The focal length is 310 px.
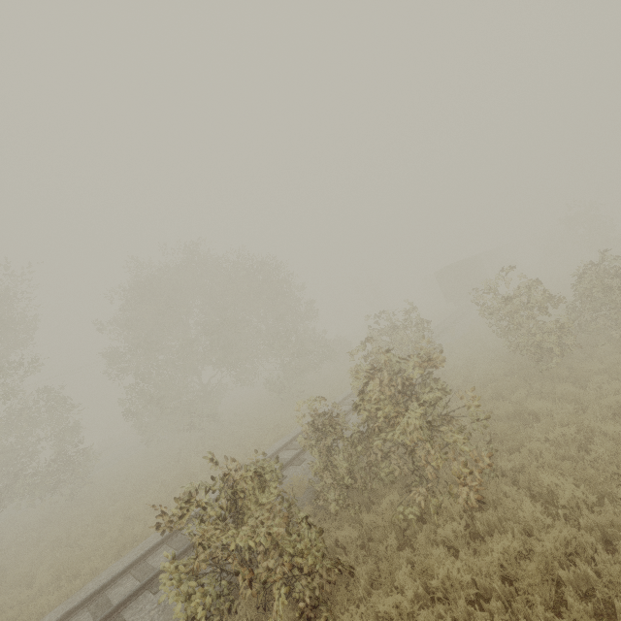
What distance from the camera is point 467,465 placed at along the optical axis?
6531 millimetres

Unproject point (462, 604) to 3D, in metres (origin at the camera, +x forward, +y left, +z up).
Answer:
(4.87, -2.38, -4.62)

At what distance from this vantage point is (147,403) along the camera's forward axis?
20000 mm

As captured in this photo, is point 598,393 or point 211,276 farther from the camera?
point 211,276

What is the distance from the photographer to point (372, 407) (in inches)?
309

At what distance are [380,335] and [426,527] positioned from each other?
409 inches

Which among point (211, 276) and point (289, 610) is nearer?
point (289, 610)

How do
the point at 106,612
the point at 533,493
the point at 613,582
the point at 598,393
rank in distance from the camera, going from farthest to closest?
the point at 598,393 → the point at 106,612 → the point at 533,493 → the point at 613,582

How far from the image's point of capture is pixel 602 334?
1231 centimetres

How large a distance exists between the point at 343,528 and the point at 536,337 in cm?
990

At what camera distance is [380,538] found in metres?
7.02

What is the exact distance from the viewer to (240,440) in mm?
19531

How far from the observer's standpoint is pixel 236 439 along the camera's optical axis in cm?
1881

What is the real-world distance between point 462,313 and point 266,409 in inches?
787

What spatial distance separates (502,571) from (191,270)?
23212mm

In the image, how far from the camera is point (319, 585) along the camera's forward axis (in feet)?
18.4

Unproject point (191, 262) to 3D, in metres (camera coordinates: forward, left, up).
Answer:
(24.30, 9.30, 3.76)

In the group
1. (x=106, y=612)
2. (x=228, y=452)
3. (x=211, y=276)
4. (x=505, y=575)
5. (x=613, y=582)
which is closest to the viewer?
(x=613, y=582)

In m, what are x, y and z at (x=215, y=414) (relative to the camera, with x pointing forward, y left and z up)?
(23.19, 7.06, -7.79)

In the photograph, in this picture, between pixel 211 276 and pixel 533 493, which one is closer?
pixel 533 493

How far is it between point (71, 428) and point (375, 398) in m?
23.2

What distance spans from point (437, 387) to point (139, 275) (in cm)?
2270
